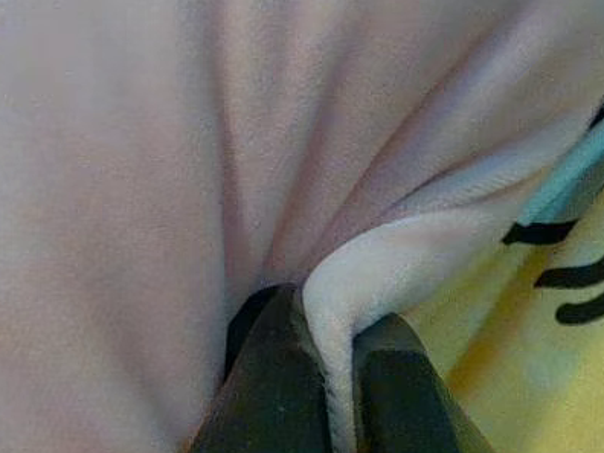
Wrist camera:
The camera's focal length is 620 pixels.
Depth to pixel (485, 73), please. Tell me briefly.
Around 90 mm.
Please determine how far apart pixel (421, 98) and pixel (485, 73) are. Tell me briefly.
About 10 mm, straight-line.
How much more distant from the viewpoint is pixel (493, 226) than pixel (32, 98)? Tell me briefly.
The gap is 23 mm.
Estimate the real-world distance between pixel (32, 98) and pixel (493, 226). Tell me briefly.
Estimated: 71 mm.
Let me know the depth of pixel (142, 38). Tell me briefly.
About 79 mm.
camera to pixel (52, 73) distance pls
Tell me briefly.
About 79 mm from the camera.
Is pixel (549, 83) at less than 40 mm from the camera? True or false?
False
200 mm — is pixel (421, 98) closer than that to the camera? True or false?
True
